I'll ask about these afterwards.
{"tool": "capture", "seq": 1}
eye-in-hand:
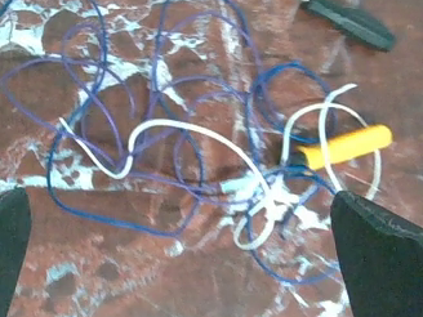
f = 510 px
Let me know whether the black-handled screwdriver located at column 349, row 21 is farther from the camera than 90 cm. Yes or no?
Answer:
No.
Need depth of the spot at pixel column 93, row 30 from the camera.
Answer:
30.1 cm.
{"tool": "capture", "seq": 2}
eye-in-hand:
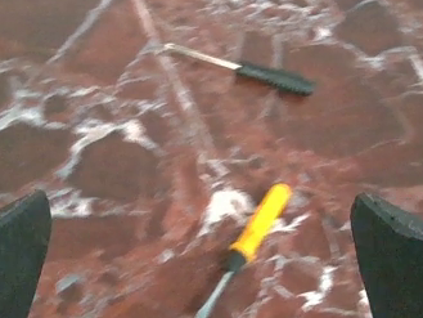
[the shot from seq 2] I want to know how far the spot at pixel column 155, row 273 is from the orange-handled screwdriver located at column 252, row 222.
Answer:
8.3 cm.
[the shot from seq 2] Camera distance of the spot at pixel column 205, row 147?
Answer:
42.4 cm.
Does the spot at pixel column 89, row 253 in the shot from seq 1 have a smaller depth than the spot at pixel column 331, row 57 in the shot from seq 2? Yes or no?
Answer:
Yes.
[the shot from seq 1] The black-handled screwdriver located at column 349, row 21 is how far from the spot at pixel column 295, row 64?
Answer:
5.0 cm.
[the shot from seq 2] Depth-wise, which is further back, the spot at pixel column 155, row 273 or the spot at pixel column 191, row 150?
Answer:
The spot at pixel column 191, row 150.
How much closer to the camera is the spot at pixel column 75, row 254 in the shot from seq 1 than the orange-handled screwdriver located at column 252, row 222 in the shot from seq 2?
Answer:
9.8 cm.
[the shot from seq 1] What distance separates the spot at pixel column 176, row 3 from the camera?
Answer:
32.2 cm.
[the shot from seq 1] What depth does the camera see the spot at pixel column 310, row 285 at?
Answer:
34.5 cm.
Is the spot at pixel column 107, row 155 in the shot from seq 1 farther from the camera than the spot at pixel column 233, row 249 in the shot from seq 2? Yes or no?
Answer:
No.
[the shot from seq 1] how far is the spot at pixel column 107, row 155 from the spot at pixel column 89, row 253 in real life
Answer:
5.8 cm.
